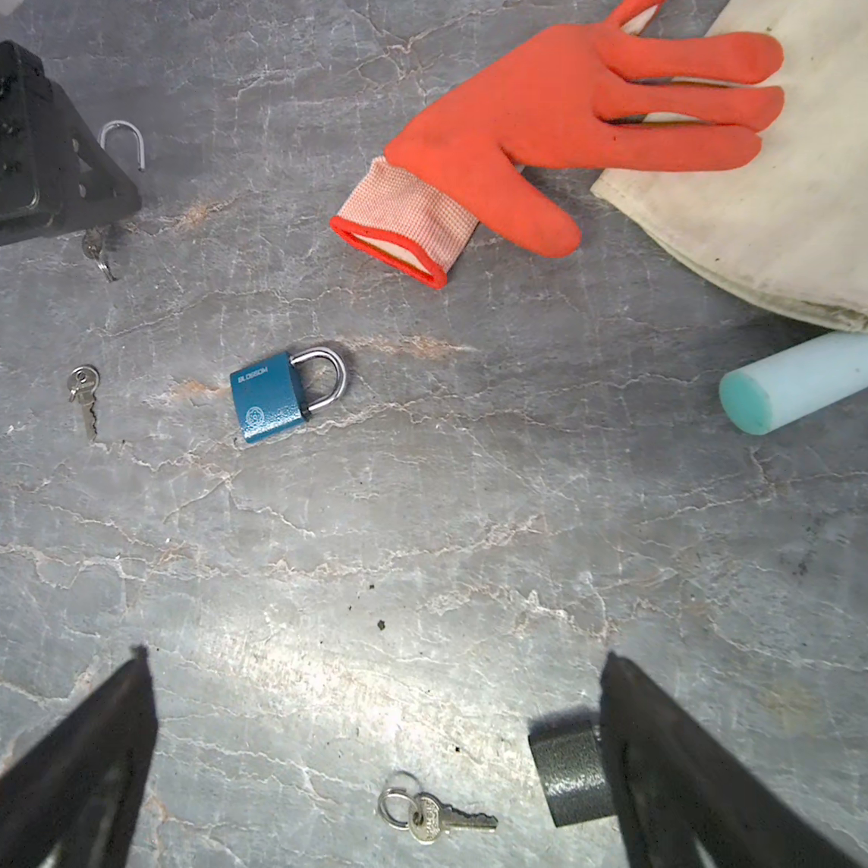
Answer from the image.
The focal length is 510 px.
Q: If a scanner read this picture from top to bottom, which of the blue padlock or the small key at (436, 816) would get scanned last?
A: the small key
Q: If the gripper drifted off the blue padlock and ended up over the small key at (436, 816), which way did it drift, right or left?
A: right
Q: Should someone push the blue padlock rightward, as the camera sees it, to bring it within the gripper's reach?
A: yes
